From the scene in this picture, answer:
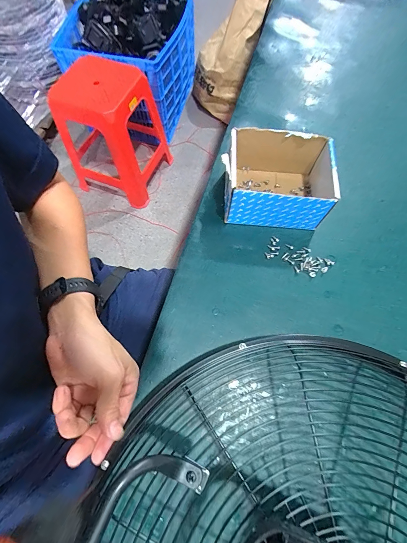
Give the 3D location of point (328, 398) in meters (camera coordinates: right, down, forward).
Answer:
(0.135, 0.137, 0.288)

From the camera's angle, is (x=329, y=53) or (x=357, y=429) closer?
(x=357, y=429)

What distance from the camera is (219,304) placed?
0.337m

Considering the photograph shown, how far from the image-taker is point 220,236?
1.231ft

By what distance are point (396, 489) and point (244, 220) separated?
321 mm

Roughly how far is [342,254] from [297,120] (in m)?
0.256

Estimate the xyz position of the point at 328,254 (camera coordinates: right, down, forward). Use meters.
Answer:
(0.171, -0.023, 0.363)

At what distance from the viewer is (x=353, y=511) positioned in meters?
0.248

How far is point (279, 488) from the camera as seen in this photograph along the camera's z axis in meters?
0.268

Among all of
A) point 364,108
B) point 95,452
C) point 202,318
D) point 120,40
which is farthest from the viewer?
point 120,40

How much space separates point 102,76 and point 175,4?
648 mm

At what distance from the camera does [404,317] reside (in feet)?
1.094

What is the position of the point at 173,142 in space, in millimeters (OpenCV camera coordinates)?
(-161, -700, 1450)

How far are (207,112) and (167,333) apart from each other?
1.458 metres

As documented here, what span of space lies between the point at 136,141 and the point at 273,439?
1467 millimetres

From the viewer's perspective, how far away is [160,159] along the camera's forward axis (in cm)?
132.5

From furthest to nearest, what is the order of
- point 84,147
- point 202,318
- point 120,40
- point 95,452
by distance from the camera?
point 84,147 → point 120,40 → point 202,318 → point 95,452

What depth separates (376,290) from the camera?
0.346 m

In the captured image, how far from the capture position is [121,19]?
3.956ft

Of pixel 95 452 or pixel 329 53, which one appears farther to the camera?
pixel 329 53

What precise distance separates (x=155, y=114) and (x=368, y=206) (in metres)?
1.056

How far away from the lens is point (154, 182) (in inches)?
51.64

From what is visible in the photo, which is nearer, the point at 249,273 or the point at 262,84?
the point at 249,273
